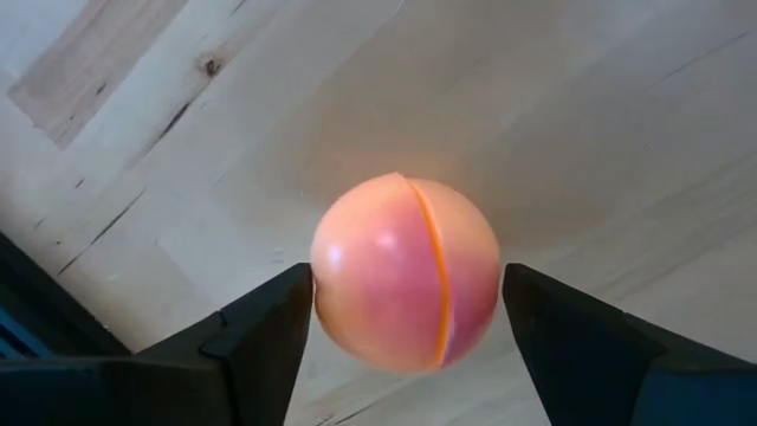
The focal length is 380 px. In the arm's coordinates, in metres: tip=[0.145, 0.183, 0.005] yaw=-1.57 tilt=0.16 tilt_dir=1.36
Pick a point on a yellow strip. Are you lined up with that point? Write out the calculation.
Yellow strip: at (434, 234)
Spot straight below the gripper: (416, 284)
Offset right in the image ≈ 0.004 m
Offset up in the image ≈ 0.019 m
Image right, in the arm's axes = (cos(yaw), sin(yaw)) = (cos(-1.57), sin(-1.57)) = (0.001, -1.000)
Image up, in the arm's axes = (-sin(yaw), cos(yaw)) = (1.000, 0.001)
Move = offset right · image right + offset up · image up = 0.004 · (0.001, -1.000) + 0.019 · (1.000, 0.001) = (0.019, -0.004) m
New position = tip + move = (0.145, 0.183) + (0.019, -0.004) = (0.164, 0.179) m
Distance to move = √(0.019² + (-0.004)²) = 0.019 m
Lined up (within 0.02 m)? 0.019 < 0.02, so yes
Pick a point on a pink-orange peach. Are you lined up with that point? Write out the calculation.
Pink-orange peach: at (406, 247)
Spot straight below the gripper: (416, 284)
Offset right in the image ≈ -0.002 m
Offset up in the image ≈ 0.016 m
Image right, in the arm's axes = (cos(yaw), sin(yaw)) = (cos(-1.57), sin(-1.57)) = (0.001, -1.000)
Image up, in the arm's axes = (-sin(yaw), cos(yaw)) = (1.000, 0.001)
Move = offset right · image right + offset up · image up = -0.002 · (0.001, -1.000) + 0.016 · (1.000, 0.001) = (0.016, 0.002) m
New position = tip + move = (0.145, 0.183) + (0.016, 0.002) = (0.161, 0.185) m
Distance to move = √(0.016² + 0.002²) = 0.016 m
Lined up (within 0.02 m)? 0.016 < 0.02, so yes
